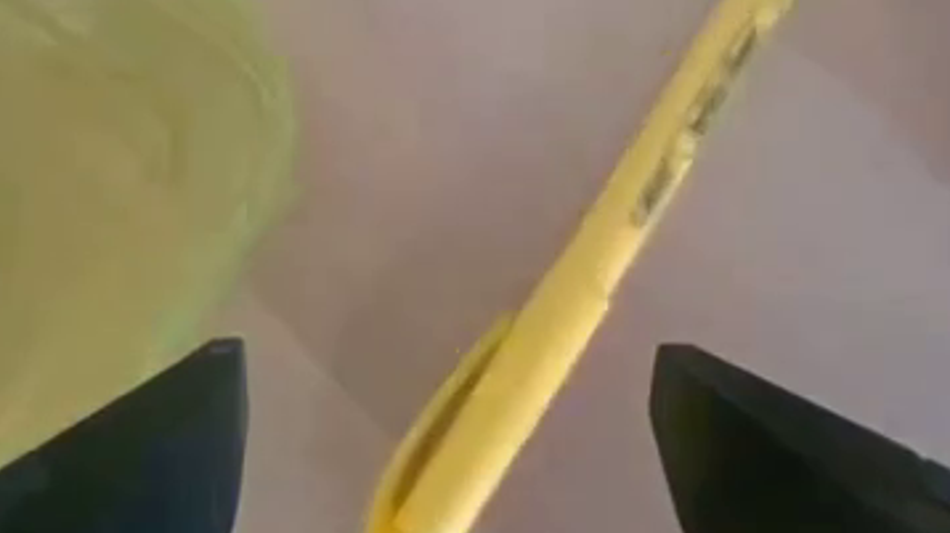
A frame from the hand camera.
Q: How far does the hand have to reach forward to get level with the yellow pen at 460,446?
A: 2.3 cm along the approach axis.
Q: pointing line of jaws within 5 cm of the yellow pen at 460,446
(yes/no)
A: Yes.
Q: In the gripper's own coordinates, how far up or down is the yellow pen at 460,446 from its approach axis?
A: Go 2.5 cm down.
